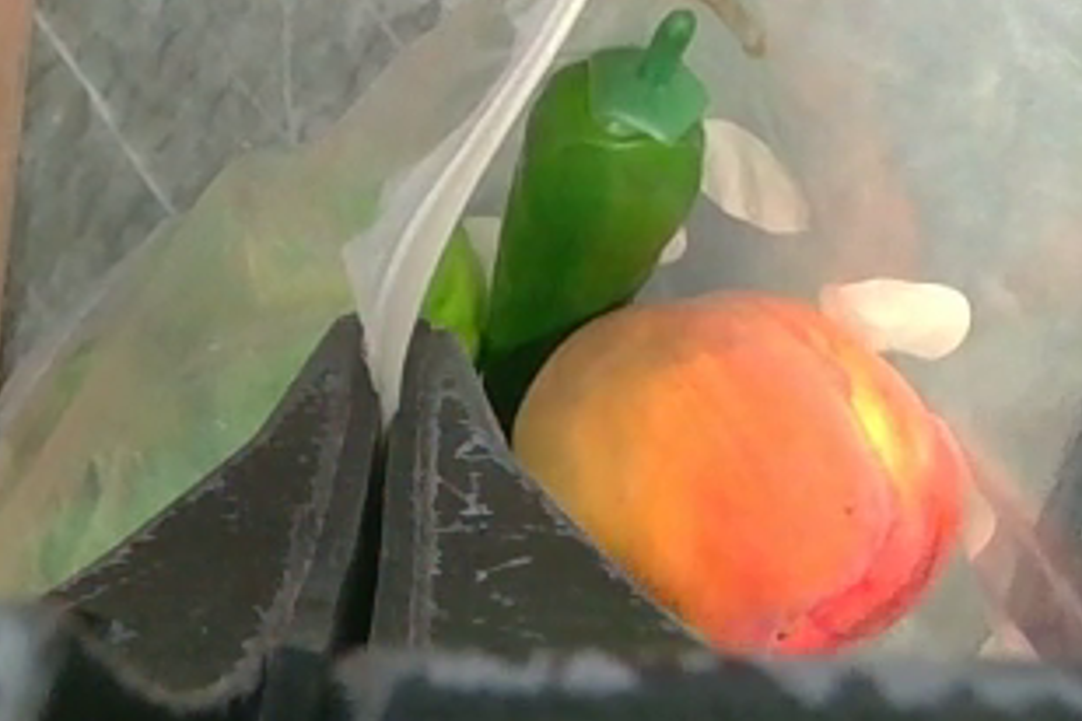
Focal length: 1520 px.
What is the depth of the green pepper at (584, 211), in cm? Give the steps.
Actual size ≈ 3.0 cm
Endpoints: (507, 191), (677, 237)
Apparent size = √((677 − 507)² + (237 − 191)²) = 176 px
Distance = focal length × actual size ÷ apparent size = 1520 × 3.0 ÷ 176 = 25.9 cm
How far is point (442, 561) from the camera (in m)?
0.087
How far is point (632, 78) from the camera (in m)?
0.239
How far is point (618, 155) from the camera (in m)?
0.244
